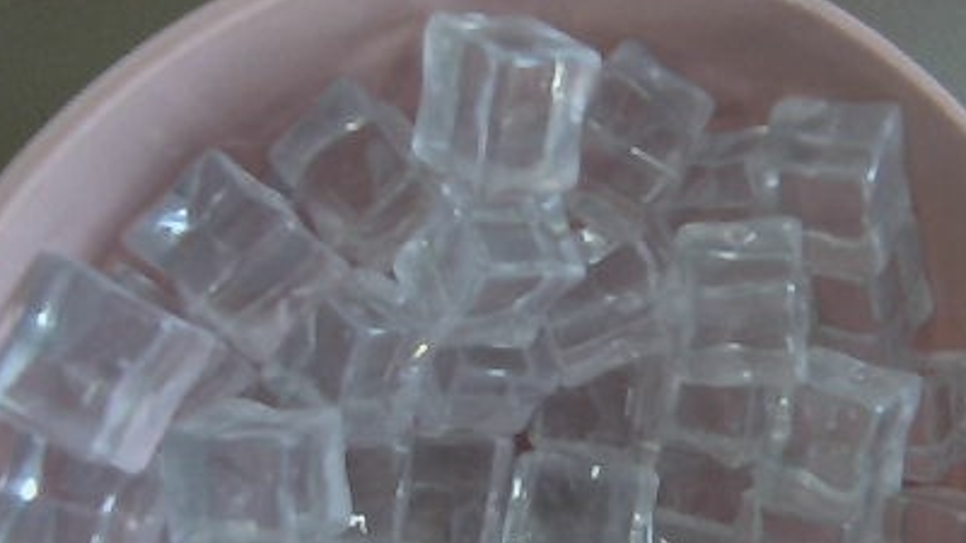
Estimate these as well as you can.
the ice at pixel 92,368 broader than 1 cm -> yes
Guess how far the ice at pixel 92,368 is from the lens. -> The camera is 6.1 in from the ice at pixel 92,368.
